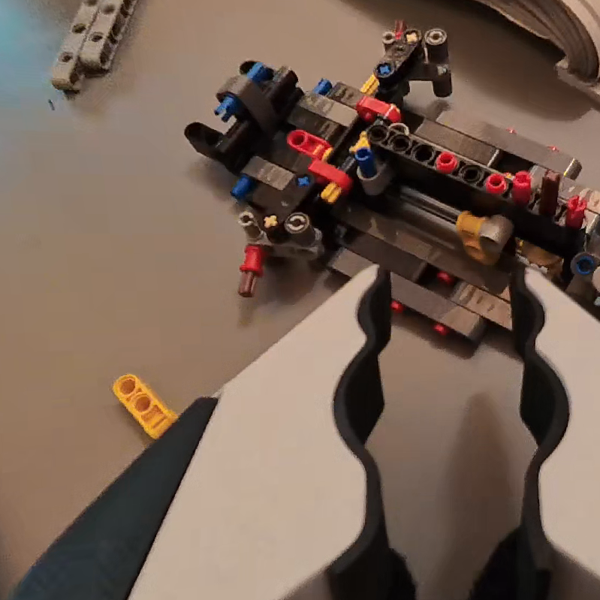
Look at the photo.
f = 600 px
- Quick one: depth of the lego chassis at 519,210 (centimetres)?
- 16.2 cm
- Camera-to-point at 562,478 range (centimetres)?
- 7.2 cm
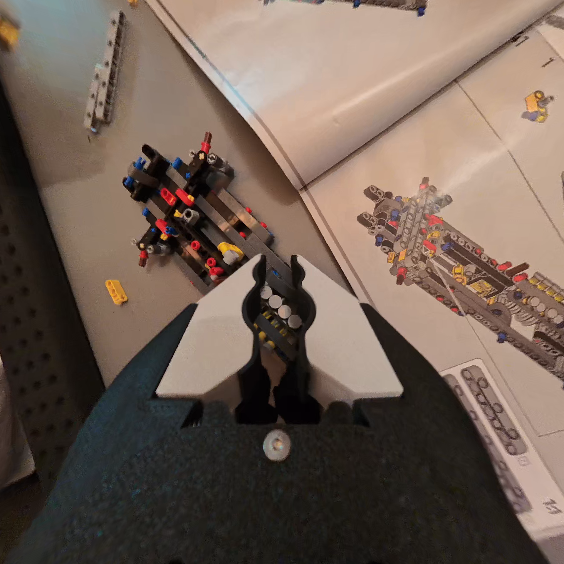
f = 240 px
- Quick one: depth of the booklet at 397,122 (centimetres)?
- 14.7 cm
- Camera-to-model at 189,210 range (centimetres)?
- 16.6 cm
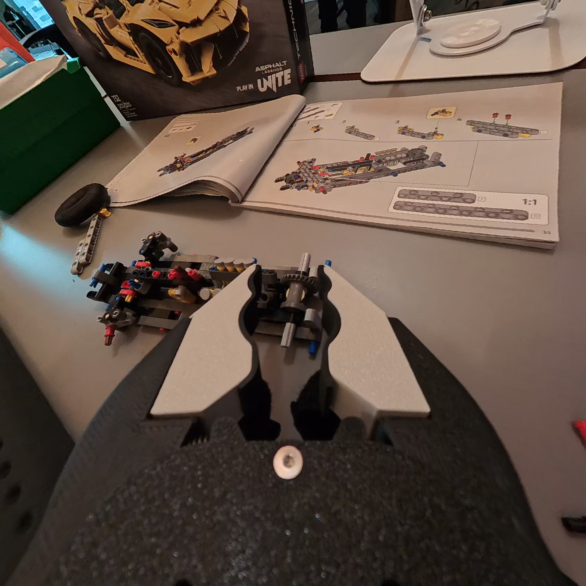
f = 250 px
- Quick one: depth of the green bin at 47,133 (centimetres)?
- 41.7 cm
- Camera-to-open instruction booklet at 396,164 range (centimetres)?
- 23.1 cm
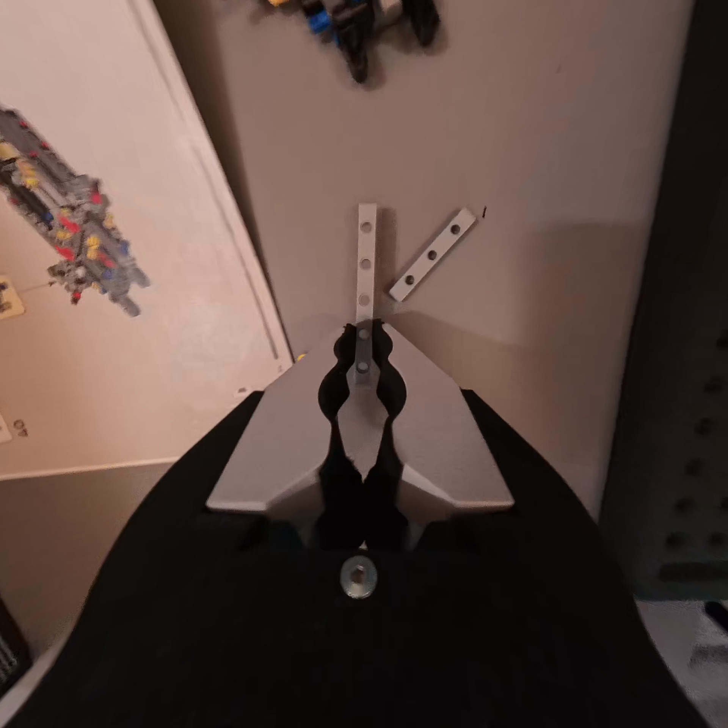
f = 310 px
- Quick one: depth of the point at 723,70 (centimetres)?
- 12.6 cm
- Camera-to-long light grey beam at 366,260 range (centimetres)?
- 15.3 cm
